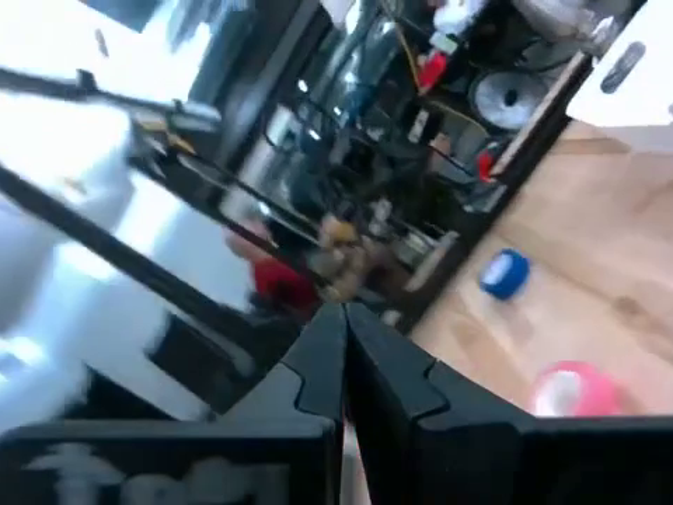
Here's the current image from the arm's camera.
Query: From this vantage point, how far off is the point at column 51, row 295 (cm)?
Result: 337.1 centimetres
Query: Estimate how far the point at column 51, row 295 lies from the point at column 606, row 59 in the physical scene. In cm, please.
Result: 384.2 centimetres
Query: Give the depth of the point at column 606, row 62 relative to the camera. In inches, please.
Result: 19.2 inches
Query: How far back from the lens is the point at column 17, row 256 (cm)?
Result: 325.0 centimetres
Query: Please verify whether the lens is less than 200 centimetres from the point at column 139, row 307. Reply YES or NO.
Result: NO
